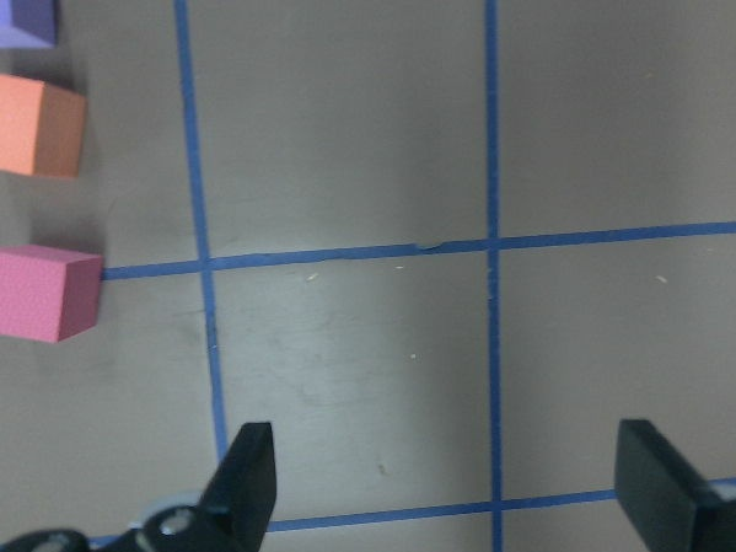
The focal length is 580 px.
- distance from camera to the orange block?
- about 39.8 cm
- Which direction and how far sideways to align the fingertips with the orange block?
- left 26.9 cm
- Find the gripper-frame vertical offset from the pointing axis to the orange block.
- up 10.9 cm
